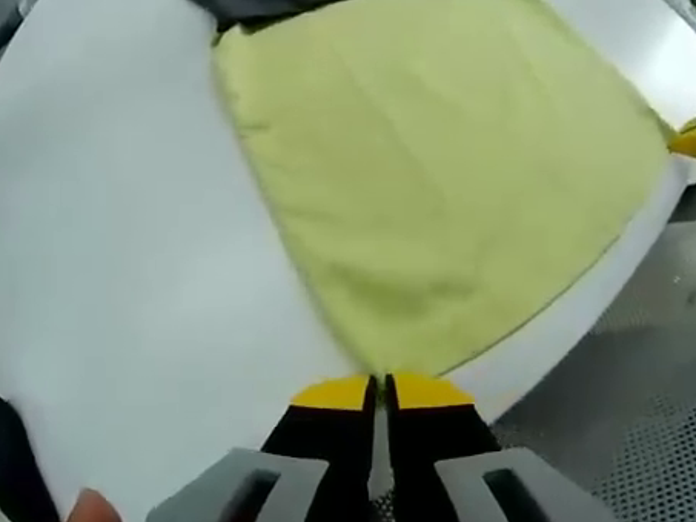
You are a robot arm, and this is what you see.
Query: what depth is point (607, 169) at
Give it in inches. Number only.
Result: 6.5
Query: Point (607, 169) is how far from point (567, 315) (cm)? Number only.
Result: 11.6
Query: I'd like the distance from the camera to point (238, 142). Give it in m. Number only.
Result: 0.153
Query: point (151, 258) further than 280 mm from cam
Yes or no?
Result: No.
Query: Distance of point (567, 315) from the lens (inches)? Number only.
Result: 5.3
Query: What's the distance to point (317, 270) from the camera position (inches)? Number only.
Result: 5.4
